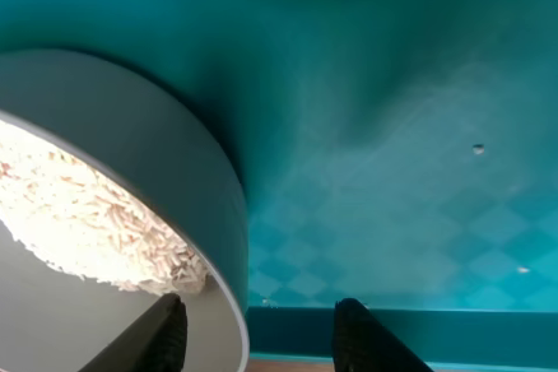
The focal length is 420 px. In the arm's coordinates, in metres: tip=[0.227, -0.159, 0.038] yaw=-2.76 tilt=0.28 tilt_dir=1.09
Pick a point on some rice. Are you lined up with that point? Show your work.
Rice: at (69, 213)
Spot straight below the gripper: (289, 197)
Offset right in the image ~ -0.069 m
Offset up in the image ~ -0.008 m
Image right, in the arm's axes = (cos(yaw), sin(yaw)) = (cos(-2.76), sin(-2.76)) = (-0.928, -0.372)
Image up, in the arm's axes = (-sin(yaw), cos(yaw)) = (0.372, -0.928)
Move = offset right * image right + offset up * image up = -0.069 * (-0.928, -0.372) + (-0.008) * (0.372, -0.928) = (0.061, 0.033) m
Target = tip + move = (0.227, -0.159) + (0.061, 0.033) = (0.288, -0.126) m
Length of the move = sqrt(0.061**2 + 0.033**2) = 0.069 m
Lined up (within 0.02 m)? 0.069 >= 0.02, so no
